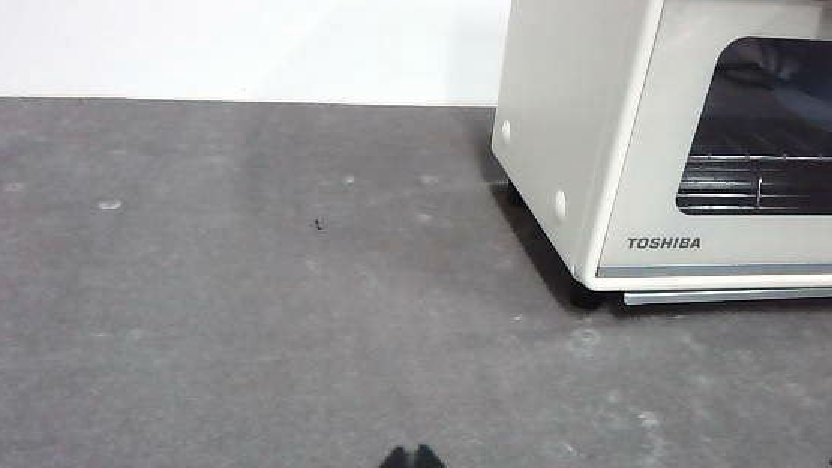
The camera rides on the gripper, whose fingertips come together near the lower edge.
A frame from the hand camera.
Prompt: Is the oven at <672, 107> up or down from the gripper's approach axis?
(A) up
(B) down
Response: A

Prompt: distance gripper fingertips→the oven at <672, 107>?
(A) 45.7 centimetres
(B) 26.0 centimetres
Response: B

